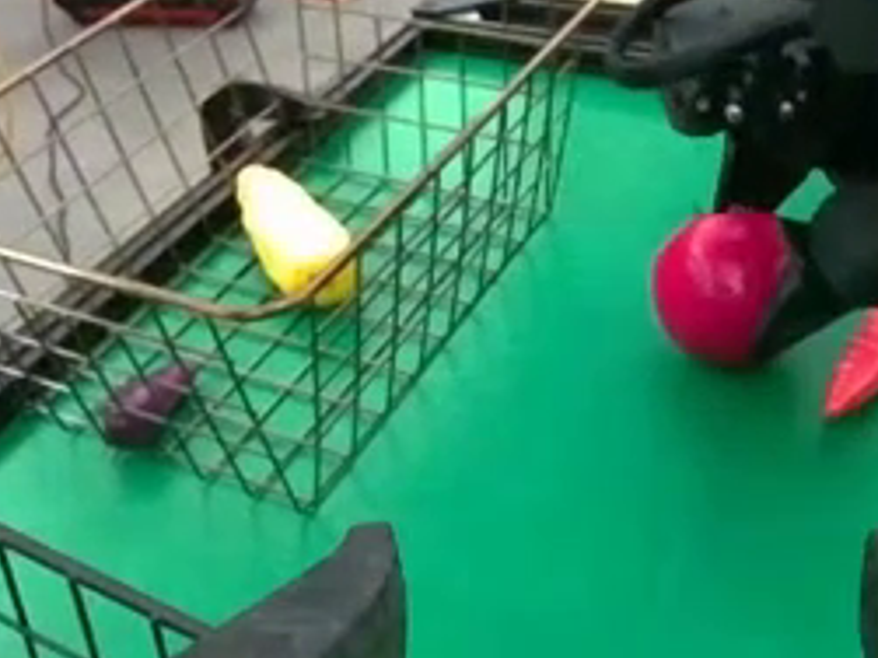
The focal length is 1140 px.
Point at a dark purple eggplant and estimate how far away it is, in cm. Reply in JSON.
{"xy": [148, 400], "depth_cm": 49.8}
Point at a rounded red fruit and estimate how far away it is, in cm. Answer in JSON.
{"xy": [722, 260], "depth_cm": 47.2}
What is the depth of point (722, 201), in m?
0.50
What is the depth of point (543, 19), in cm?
76.1
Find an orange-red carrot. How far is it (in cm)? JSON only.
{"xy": [869, 362], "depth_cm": 47.6}
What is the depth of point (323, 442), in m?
0.49
